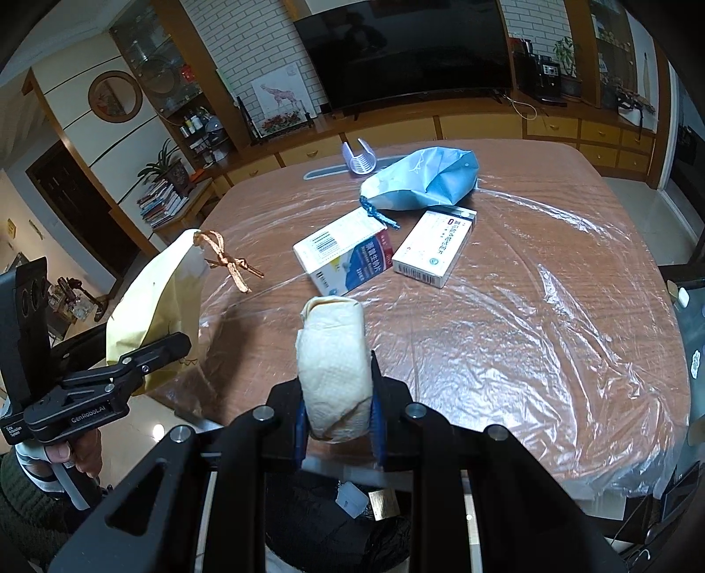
Input: Please determine how far apart the desk seen at (529, 309) and the tissue wad seen at (335, 366) are.
Output: Somewhere around 180 mm.
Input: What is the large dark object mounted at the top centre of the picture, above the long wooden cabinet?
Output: It is a large flat-screen television.
Input: Estimate depth: the desk seen at (529, 309).
Output: Roughly 178 mm.
Input: Using depth, how far is point (554, 363) from the blue bag seen at (423, 185)?
Output: Just about 199 mm.
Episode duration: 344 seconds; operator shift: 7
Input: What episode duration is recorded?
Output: 344 seconds
Input: How much distance separates the camera from point (396, 447)?
Output: 67 mm or so.
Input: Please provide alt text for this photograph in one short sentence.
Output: Black grippers hold a rolled off-white cloth-like item and a pale yellow bag near a table with small boxes and a blue bag.
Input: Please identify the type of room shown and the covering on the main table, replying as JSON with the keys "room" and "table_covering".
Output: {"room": "living room", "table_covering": "clear plastic sheet"}
